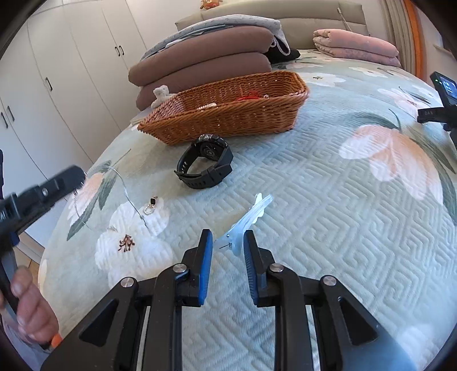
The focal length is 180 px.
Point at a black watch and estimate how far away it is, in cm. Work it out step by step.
Location: (211, 147)
Edge pixels: (185, 183), (226, 142)
Size in pixels = √((226 - 185)² + (183 - 142)²) = 58 px
Physical size ≈ 6.9 cm
Depth = focal length × physical size / size in pixels = 180 × 6.9 / 58 = 21.4 cm
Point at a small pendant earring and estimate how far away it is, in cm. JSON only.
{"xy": [150, 207], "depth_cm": 21.7}
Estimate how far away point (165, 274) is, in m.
0.072
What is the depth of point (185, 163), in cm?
22.6
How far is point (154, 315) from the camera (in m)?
0.048
